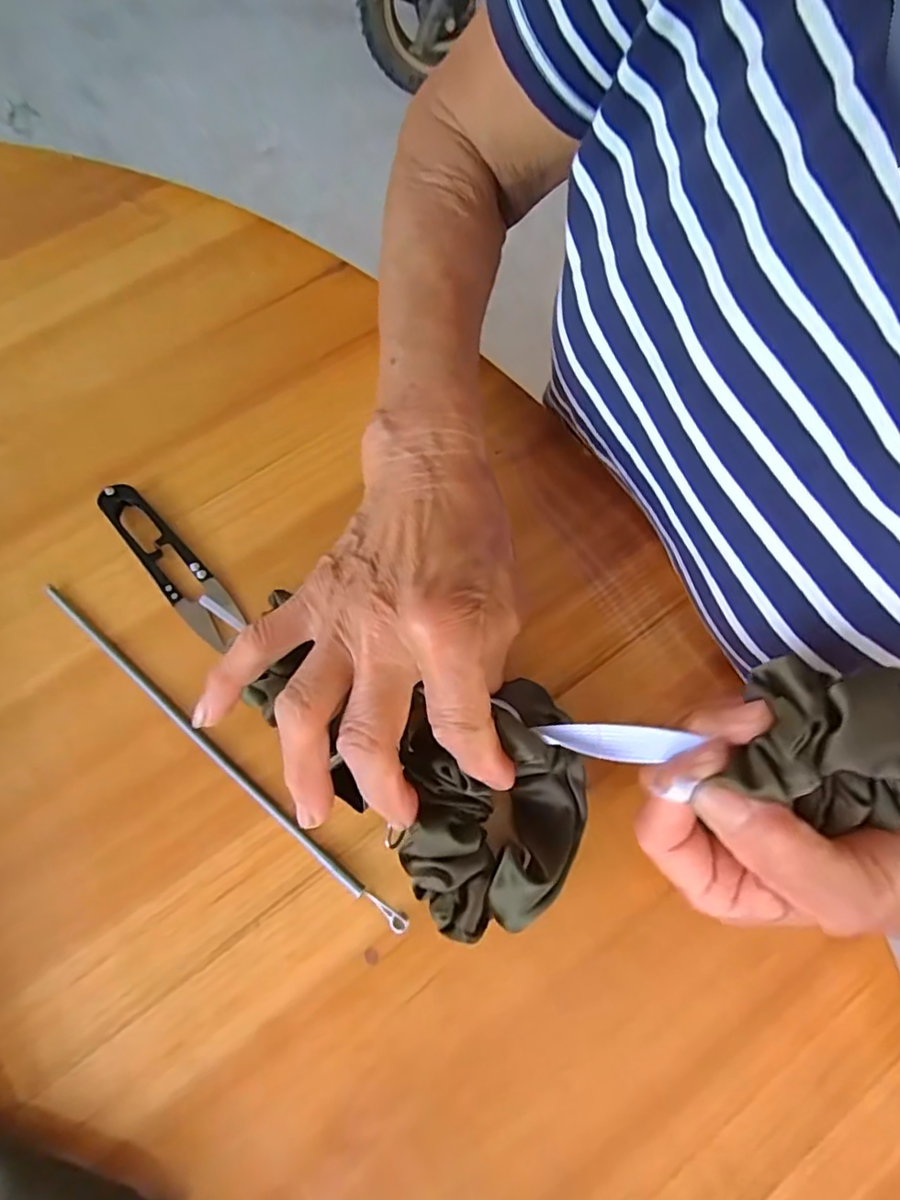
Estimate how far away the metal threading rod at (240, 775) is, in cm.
25.5
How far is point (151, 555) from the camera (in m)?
0.274
